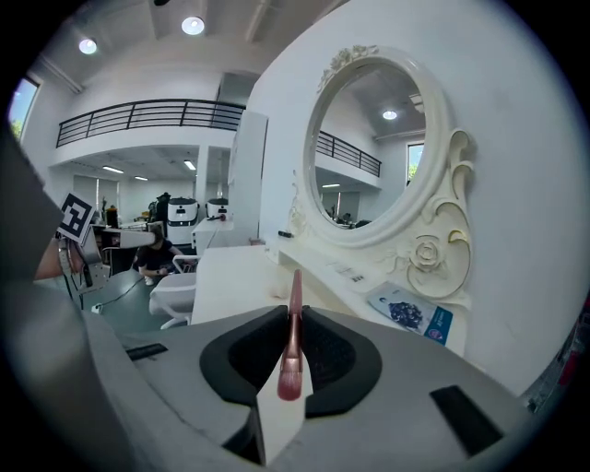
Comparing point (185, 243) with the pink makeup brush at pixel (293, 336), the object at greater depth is point (185, 243).
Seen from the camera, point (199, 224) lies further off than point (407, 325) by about 121.3 cm.
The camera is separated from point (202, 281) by 37.6 cm.
